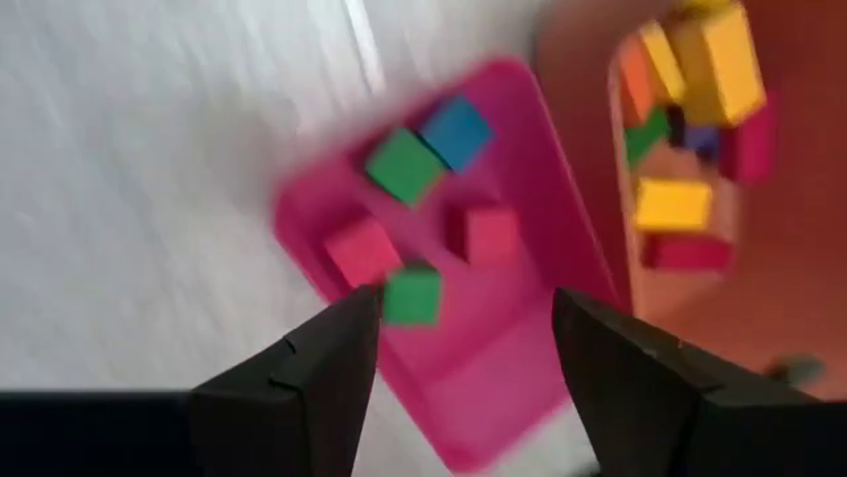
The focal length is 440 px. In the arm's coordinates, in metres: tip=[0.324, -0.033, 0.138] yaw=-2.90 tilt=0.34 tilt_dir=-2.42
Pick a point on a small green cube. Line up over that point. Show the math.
Small green cube: pixel (413, 286)
Where the gripper would land: (375, 233)
Error right in the image: about 0.020 m
Error up in the image: about -0.030 m
Image right, in the arm's axes = (cos(yaw), sin(yaw)) = (cos(-2.90), sin(-2.90)) = (-0.971, -0.239)
Image up, in the arm's axes = (-sin(yaw), cos(yaw)) = (0.239, -0.971)
Move = error right * image right + error up * image up = 0.020 * (-0.971, -0.239) + (-0.030) * (0.239, -0.971) = (-0.027, 0.024) m
Target = tip + move = (0.324, -0.033) + (-0.027, 0.024) = (0.297, -0.009) m
Distance to move = sqrt((-0.027)^2 + 0.024^2) = 0.036 m
Already lined up (within 0.02 m)? 0.036 >= 0.02, so no
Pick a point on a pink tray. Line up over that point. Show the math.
Pink tray: pixel (471, 372)
Where the gripper would land: (375, 233)
Error right in the image: about 0.068 m
Error up in the image: about -0.102 m
Image right, in the arm's axes = (cos(yaw), sin(yaw)) = (cos(-2.90), sin(-2.90)) = (-0.971, -0.239)
Image up, in the arm's axes = (-sin(yaw), cos(yaw)) = (0.239, -0.971)
Move = error right * image right + error up * image up = 0.068 * (-0.971, -0.239) + (-0.102) * (0.239, -0.971) = (-0.090, 0.083) m
Target = tip + move = (0.324, -0.033) + (-0.090, 0.083) = (0.234, 0.050) m
Distance to move = sqrt((-0.090)^2 + 0.083^2) = 0.122 m
Already lined up (within 0.02 m)? 0.122 >= 0.02, so no
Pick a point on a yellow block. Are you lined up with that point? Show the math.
Yellow block: pixel (675, 200)
Where the gripper would land: (375, 233)
Error right in the image: about 0.194 m
Error up in the image: about 0.010 m
Image right, in the arm's axes = (cos(yaw), sin(yaw)) = (cos(-2.90), sin(-2.90)) = (-0.971, -0.239)
Image up, in the arm's axes = (-sin(yaw), cos(yaw)) = (0.239, -0.971)
Move = error right * image right + error up * image up = 0.194 * (-0.971, -0.239) + 0.010 * (0.239, -0.971) = (-0.186, -0.056) m
Target = tip + move = (0.324, -0.033) + (-0.186, -0.056) = (0.138, -0.089) m
Distance to move = sqrt((-0.186)^2 + (-0.056)^2) = 0.194 m
Lined up (within 0.02 m)? 0.194 >= 0.02, so no
